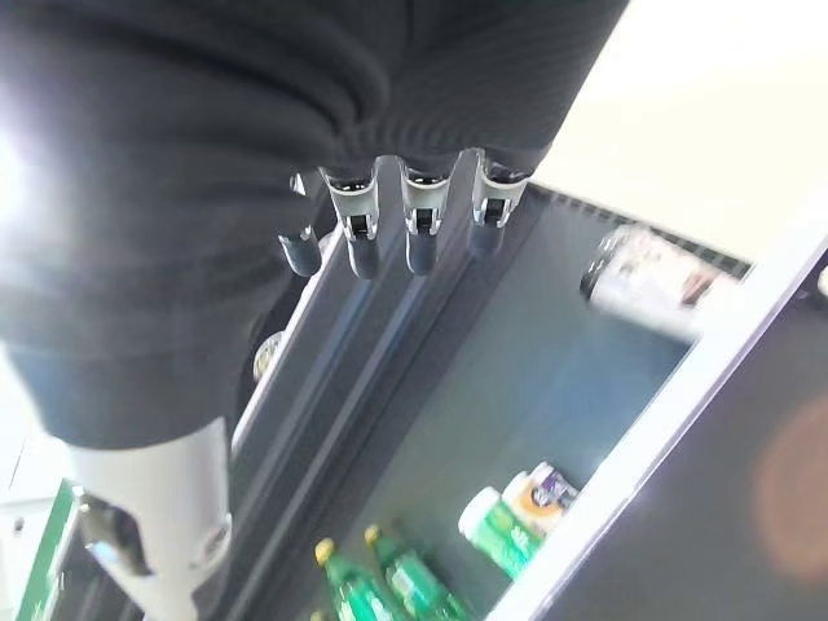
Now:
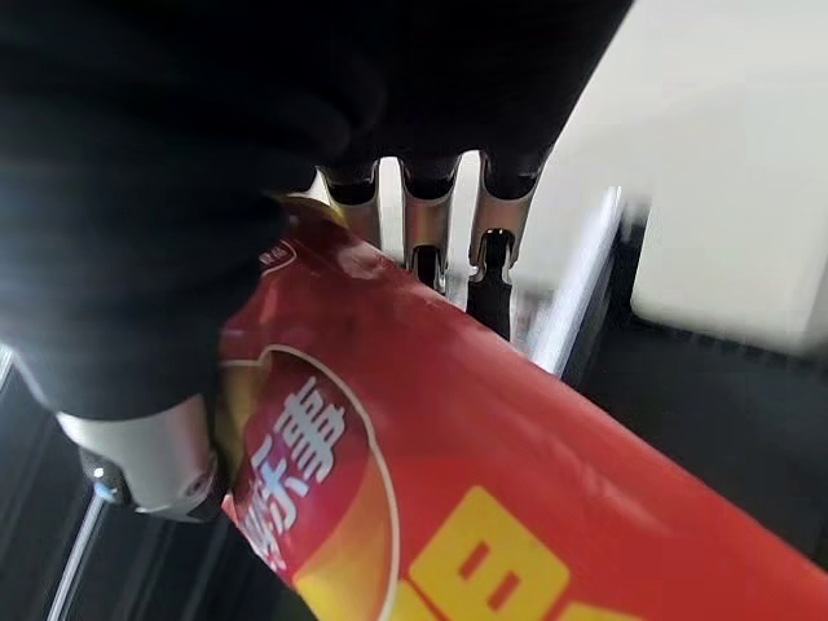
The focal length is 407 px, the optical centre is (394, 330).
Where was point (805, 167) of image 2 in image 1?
out of view
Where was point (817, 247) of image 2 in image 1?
out of view
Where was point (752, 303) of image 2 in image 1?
out of view
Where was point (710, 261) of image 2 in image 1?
out of view
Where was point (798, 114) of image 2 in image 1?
out of view
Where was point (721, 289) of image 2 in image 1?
out of view
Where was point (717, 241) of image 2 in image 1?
out of view
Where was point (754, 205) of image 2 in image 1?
out of view
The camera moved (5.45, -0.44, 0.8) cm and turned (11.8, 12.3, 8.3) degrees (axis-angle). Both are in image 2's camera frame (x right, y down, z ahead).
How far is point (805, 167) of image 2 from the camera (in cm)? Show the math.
Same point in image 1: out of view, so can't triangulate
Depth: about 50.5 cm
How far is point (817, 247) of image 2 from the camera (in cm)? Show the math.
Same point in image 1: out of view, so can't triangulate
Depth: about 48.2 cm
